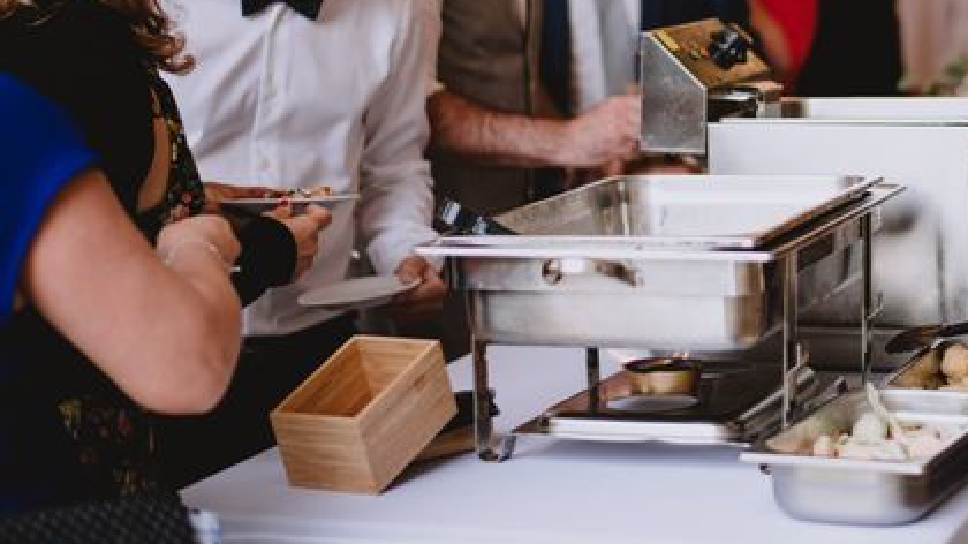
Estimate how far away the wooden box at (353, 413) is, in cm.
164.4
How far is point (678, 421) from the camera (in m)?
1.718
